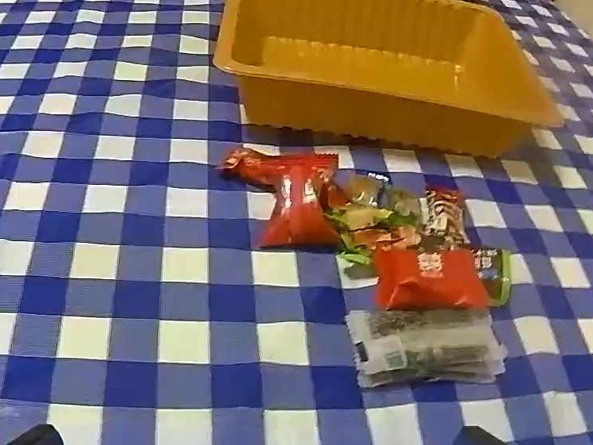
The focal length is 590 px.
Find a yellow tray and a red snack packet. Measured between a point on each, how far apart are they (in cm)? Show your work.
Yellow tray: pixel (324, 55), depth ≈ 55.1 cm
Red snack packet: pixel (417, 281), depth ≈ 33.2 cm
Gap across the image ≈ 22.7 cm
Depth gap = 55.1 − 33.2 = 21.9 cm
Straight-line distance = √(gap across the image² + depth gap²) = √(22.7² + 21.9²) = 31.5 cm
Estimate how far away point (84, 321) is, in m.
0.324
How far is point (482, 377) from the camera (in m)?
0.322
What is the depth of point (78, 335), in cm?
31.8
